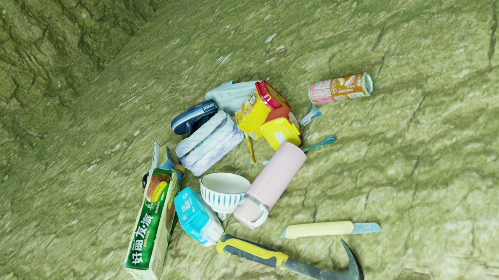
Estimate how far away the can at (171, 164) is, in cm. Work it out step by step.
Edges: (158, 155), (185, 169)
Real size ≈ 9.0 cm
Size in the image = √((185 − 158)² + (169 − 155)²) = 30 px
Focal length ≈ 360 px
Distance from the camera = focal length × real size / size in the image = 360 × 9.0 / 30 = 108.0 cm
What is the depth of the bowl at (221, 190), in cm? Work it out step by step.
Edges: (199, 183), (250, 183)
Real size ≈ 11.7 cm
Size in the image = 250 − 199 = 51 px
Distance from the camera = focal length × real size / size in the image = 360 × 11.7 / 51 = 82.6 cm
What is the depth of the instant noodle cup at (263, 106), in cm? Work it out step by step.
Edges: (276, 89), (241, 129)
Real size ≈ 14.2 cm
Size in the image = √((276 − 241)² + (129 − 89)²) = 53 px
Distance from the camera = focal length × real size / size in the image = 360 × 14.2 / 53 = 96.5 cm
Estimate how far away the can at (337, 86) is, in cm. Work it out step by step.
Edges: (308, 95), (373, 83)
Real size ≈ 15.8 cm
Size in the image = √((373 − 308)² + (95 − 83)²) = 66 px
Distance from the camera = focal length × real size / size in the image = 360 × 15.8 / 66 = 86.2 cm
